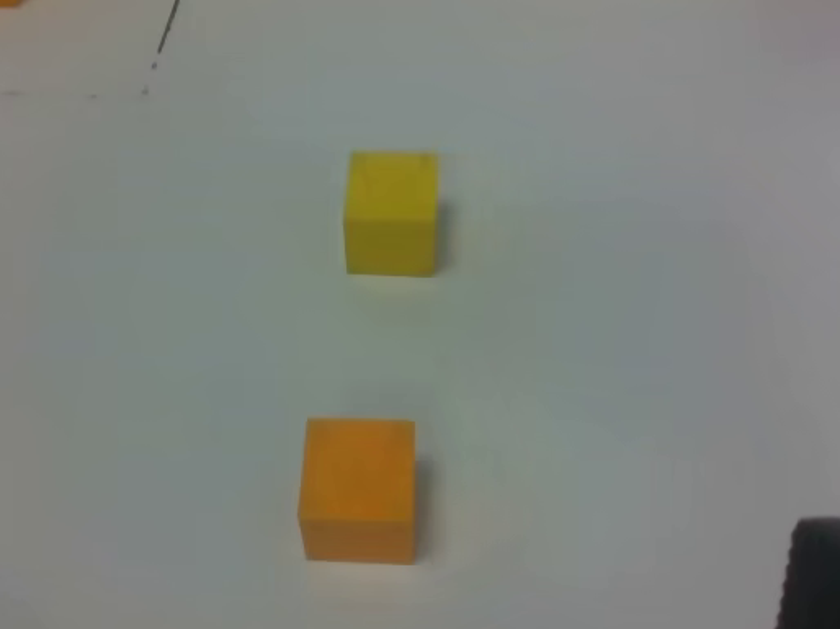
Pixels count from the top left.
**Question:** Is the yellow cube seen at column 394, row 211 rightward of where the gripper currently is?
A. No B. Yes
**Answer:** B.

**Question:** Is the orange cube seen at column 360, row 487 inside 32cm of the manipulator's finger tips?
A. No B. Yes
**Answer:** B.

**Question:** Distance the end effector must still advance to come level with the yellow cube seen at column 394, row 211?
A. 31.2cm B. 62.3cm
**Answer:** A.

